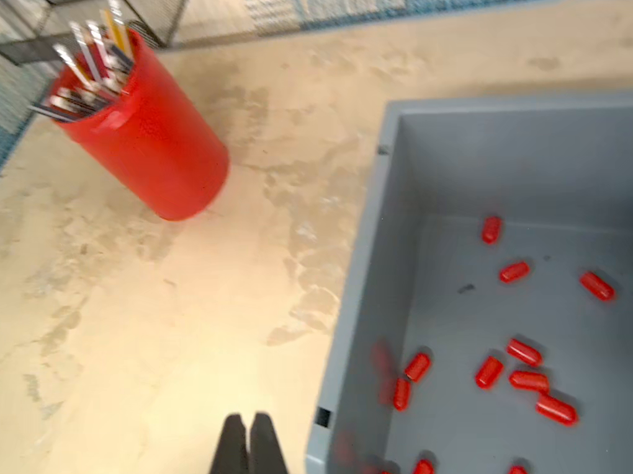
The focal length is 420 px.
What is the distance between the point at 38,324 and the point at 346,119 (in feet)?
1.313

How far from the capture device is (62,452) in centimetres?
36.1

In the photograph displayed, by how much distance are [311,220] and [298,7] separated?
285 mm

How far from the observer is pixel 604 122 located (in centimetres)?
23.9

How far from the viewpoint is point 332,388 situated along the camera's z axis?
0.205m

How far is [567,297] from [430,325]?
0.279 ft

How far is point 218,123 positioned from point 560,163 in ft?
1.144

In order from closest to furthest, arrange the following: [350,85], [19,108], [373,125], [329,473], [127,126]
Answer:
1. [329,473]
2. [127,126]
3. [373,125]
4. [350,85]
5. [19,108]

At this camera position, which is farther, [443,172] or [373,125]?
[373,125]

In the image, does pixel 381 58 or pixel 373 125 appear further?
pixel 381 58

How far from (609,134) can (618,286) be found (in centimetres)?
9.9

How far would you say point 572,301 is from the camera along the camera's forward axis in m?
0.301

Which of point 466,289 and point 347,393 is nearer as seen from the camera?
point 347,393

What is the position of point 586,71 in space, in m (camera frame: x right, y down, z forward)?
(0.216, -0.128, 0.373)

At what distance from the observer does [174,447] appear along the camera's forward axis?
1.097 ft

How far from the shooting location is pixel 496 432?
0.918ft

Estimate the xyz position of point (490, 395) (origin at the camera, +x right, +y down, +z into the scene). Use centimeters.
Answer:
(10.5, 9.0, 28.9)

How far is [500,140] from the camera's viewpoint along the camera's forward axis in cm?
26.6

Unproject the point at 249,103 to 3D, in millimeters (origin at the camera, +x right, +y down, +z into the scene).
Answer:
(-83, -150, 486)

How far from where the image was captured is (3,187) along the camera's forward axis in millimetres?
590

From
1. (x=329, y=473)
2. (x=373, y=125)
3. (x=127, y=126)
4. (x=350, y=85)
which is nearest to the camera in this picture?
(x=329, y=473)

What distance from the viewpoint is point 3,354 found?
0.435 m

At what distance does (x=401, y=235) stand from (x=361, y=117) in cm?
18.0
